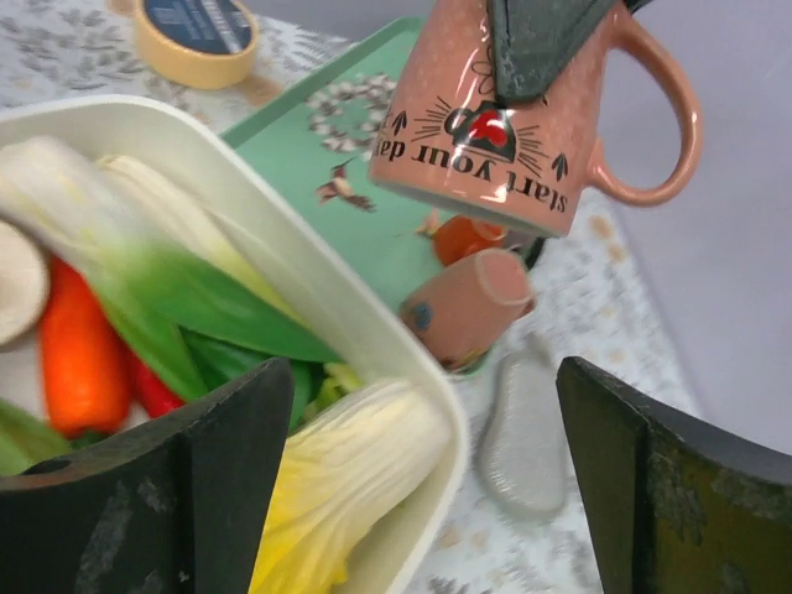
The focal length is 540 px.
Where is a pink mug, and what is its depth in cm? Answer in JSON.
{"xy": [500, 161], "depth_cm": 14.6}
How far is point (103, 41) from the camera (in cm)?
46.9
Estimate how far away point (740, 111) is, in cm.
61.1
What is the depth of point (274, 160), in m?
0.493
